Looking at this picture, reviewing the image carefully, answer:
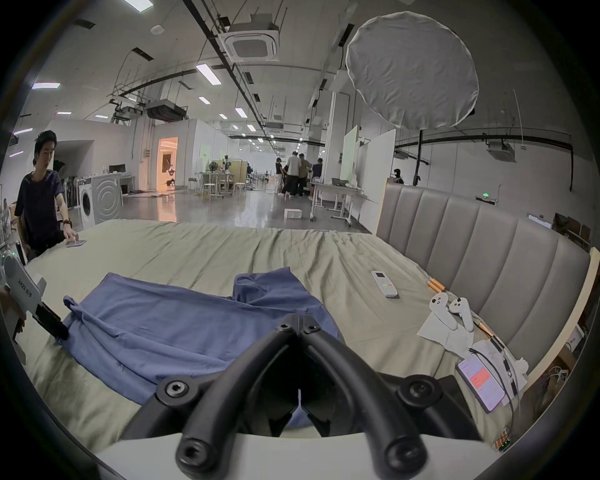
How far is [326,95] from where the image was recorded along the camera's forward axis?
17.292 ft

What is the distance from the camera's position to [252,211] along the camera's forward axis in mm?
3832

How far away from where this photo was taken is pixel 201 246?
64.7 centimetres

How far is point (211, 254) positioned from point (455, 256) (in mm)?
908

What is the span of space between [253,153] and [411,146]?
792.0cm

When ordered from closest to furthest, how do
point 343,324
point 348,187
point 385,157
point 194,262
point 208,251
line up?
point 343,324 < point 194,262 < point 208,251 < point 385,157 < point 348,187

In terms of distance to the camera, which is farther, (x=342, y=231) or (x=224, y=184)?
(x=224, y=184)

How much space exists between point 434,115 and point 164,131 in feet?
28.048

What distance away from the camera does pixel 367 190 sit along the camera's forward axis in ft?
10.396

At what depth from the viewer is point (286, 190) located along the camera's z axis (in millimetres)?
6369

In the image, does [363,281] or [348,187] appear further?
[348,187]

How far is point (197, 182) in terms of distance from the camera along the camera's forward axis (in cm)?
547.7

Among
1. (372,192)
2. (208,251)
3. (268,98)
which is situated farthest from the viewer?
(268,98)

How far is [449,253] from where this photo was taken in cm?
51.7

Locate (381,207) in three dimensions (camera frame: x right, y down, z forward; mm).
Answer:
(509, -205, 1023)

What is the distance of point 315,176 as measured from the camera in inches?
257.48

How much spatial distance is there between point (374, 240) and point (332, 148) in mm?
5455

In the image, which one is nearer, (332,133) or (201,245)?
(201,245)

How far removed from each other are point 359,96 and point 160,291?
7.303 metres

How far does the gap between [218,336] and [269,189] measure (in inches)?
279.30

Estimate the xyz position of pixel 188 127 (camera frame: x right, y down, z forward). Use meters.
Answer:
(-4.365, -4.387, 5.117)

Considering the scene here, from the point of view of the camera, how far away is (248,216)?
3409 millimetres

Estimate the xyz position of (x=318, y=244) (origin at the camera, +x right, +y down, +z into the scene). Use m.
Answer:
(0.087, 0.019, 0.826)
